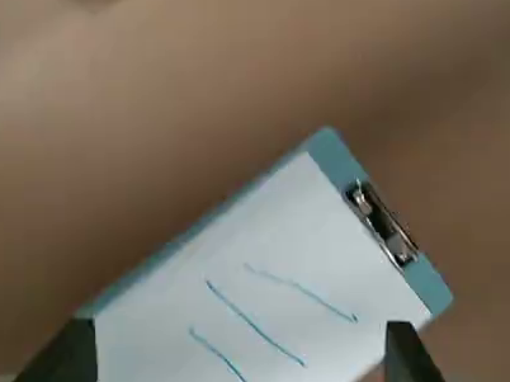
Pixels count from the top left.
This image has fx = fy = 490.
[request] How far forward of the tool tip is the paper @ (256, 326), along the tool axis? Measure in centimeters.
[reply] The paper @ (256, 326) is 30.6 centimeters ahead.
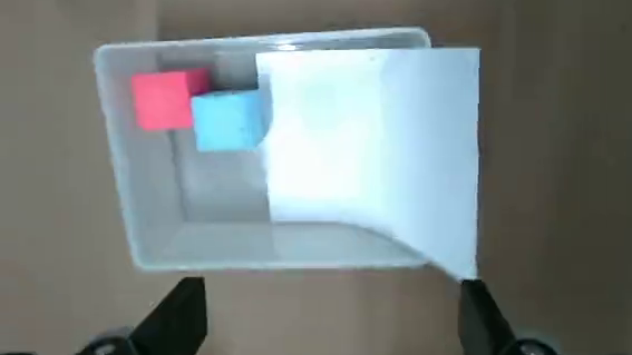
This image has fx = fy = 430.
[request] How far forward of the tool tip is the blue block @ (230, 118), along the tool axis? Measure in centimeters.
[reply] The blue block @ (230, 118) is 30.7 centimeters ahead.
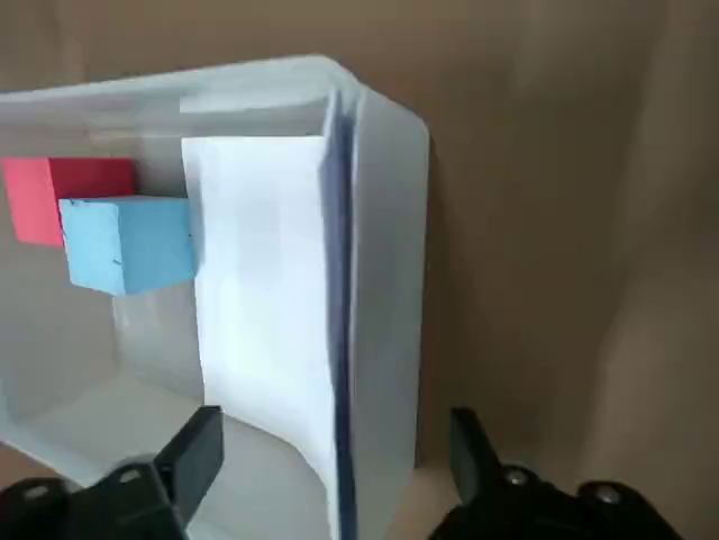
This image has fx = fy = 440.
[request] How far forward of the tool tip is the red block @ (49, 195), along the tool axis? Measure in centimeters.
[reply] The red block @ (49, 195) is 14.7 centimeters ahead.
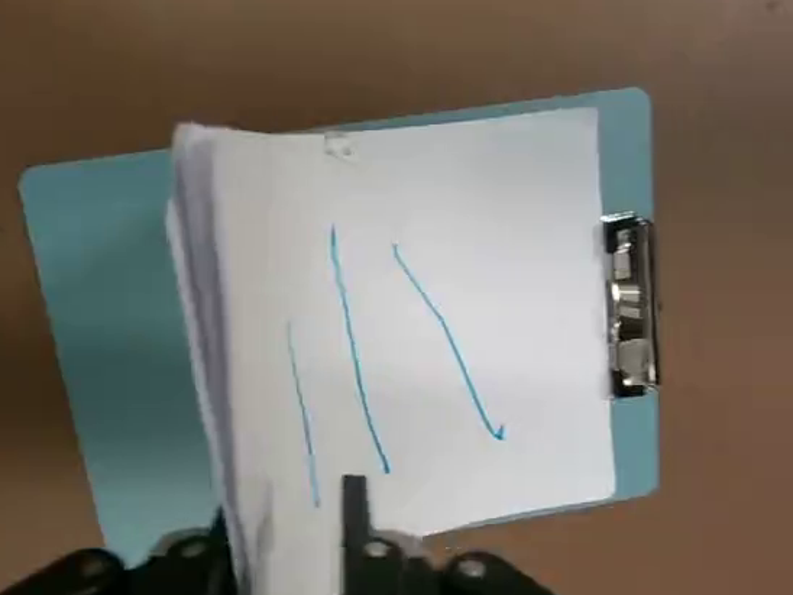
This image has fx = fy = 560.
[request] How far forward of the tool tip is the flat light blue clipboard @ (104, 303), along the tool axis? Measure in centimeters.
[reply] The flat light blue clipboard @ (104, 303) is 12.3 centimeters ahead.
